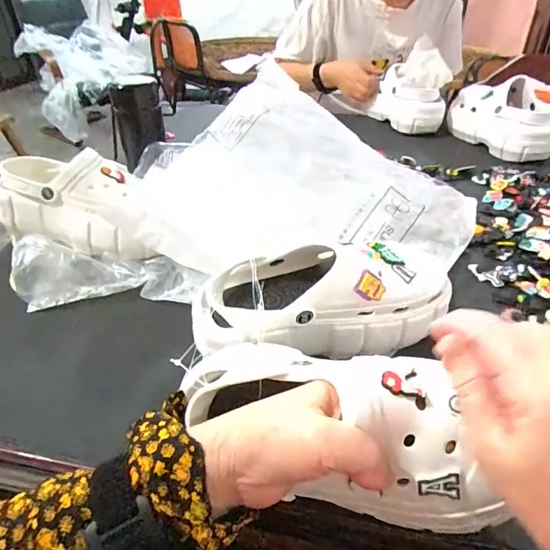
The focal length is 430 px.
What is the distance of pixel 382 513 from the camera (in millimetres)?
266

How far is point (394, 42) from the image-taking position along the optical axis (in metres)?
1.14

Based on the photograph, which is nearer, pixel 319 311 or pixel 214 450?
pixel 214 450

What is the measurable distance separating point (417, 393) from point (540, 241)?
0.43 m

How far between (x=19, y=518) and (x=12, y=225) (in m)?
0.44

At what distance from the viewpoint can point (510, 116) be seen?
812 mm

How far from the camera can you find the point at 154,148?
56.1cm

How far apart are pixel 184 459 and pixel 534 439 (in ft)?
0.56

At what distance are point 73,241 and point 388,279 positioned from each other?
407 mm

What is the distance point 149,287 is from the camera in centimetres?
51.4

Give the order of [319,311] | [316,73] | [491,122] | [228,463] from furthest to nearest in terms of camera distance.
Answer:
[316,73], [491,122], [319,311], [228,463]

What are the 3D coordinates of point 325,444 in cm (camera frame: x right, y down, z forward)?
(2.6, 8.6, 21.7)

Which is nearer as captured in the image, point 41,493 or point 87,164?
point 41,493

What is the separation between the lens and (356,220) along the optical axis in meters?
0.52

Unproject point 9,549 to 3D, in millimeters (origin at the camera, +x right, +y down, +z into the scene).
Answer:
(-133, 137, 214)

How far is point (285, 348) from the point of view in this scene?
327 millimetres

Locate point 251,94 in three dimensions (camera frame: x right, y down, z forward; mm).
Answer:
(-31, -238, 564)

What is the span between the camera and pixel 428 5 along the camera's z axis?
110.8 cm

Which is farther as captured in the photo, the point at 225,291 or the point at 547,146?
the point at 547,146

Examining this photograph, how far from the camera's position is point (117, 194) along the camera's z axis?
1.776 ft

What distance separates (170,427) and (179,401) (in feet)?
0.16

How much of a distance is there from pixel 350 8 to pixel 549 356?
3.729 feet

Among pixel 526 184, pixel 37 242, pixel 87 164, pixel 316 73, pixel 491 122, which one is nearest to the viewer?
pixel 37 242
